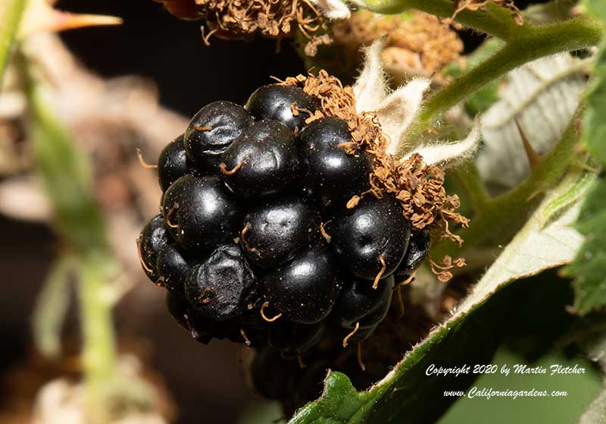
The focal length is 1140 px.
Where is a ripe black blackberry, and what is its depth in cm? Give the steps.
Pixel: (283, 226)
Opposite edges: (174, 139), (385, 310)
Size in the image = sqrt((385 - 174)^2 + (310 - 139)^2) = 272 px
True size ≈ 1.8 cm
Distance from the camera = focal length * true size / size in the image = 1140 * 1.8 / 272 = 7.5 cm
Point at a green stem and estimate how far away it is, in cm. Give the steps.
Pixel: (505, 64)
Opposite edges: (396, 155), (587, 18)
Size in the image = sqrt((587 - 396)^2 + (155 - 18)^2) = 235 px
True size ≈ 1.7 cm
Distance from the camera = focal length * true size / size in the image = 1140 * 1.7 / 235 = 8.2 cm
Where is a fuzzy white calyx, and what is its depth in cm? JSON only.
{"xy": [406, 112], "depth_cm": 8.3}
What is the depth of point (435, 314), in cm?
9.4
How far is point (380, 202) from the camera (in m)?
0.08
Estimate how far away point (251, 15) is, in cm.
8.5
